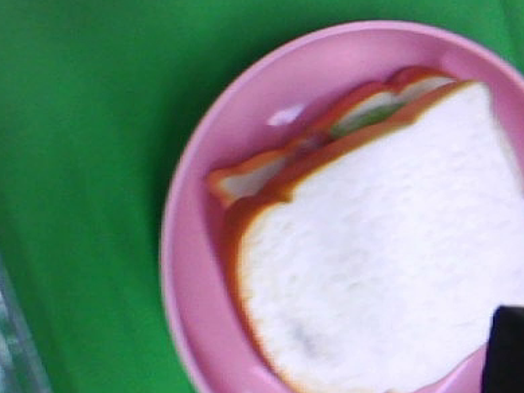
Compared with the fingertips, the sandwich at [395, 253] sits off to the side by 3.1 inches to the right.
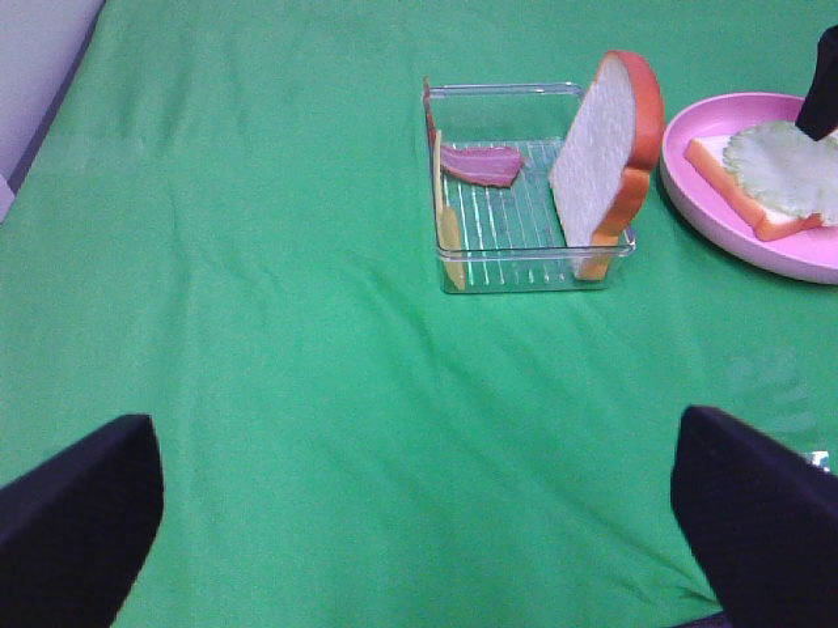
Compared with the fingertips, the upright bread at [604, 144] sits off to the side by 5.0 inches to the right.
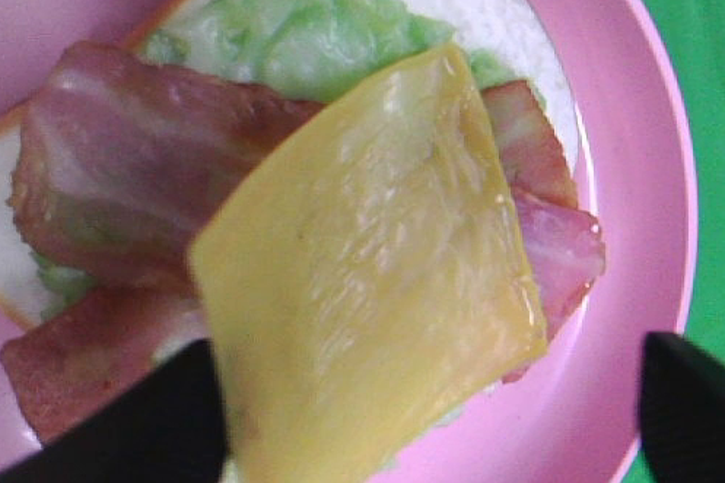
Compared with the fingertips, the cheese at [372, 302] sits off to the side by 0.5 inches to the left.
